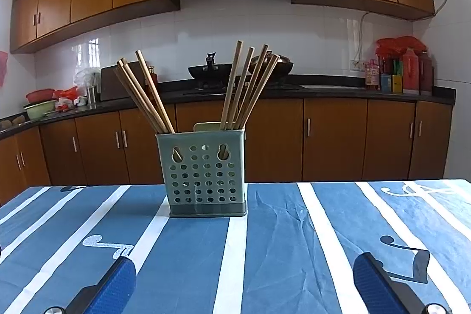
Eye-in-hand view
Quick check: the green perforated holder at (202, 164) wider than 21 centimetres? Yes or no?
no

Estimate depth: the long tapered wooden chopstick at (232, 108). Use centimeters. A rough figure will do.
approx. 35 centimetres

